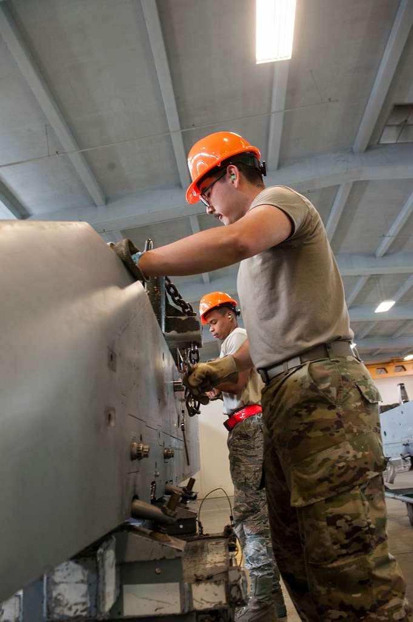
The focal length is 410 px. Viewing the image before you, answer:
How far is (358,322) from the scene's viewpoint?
11945 mm

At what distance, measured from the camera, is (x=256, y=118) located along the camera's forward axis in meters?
4.52

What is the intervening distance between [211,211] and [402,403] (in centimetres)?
635

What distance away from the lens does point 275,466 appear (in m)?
1.42

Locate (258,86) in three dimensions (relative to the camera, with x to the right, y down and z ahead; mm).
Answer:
(523, -2245, 4137)

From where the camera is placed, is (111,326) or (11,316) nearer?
(11,316)

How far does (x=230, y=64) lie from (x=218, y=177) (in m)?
2.77

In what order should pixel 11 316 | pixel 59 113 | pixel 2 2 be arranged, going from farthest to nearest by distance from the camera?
pixel 59 113 → pixel 2 2 → pixel 11 316

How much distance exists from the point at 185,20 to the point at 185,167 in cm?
163

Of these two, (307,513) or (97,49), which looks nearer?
(307,513)

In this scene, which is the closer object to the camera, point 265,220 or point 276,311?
point 265,220

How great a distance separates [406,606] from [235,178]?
1.48m

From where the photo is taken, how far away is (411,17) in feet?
11.8

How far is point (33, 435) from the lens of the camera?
599 millimetres

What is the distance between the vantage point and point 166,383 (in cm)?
194

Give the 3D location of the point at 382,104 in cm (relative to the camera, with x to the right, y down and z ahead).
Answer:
(191, -224, 449)

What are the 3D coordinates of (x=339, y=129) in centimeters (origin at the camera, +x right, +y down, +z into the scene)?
(160, -217, 494)

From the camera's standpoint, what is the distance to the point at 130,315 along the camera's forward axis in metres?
1.21

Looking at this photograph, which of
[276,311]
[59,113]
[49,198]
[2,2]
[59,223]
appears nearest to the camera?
[59,223]

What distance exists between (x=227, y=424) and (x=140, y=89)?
320cm

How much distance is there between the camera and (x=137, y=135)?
175 inches

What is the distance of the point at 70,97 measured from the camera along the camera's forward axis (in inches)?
154

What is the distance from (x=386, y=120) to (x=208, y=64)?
2.29m
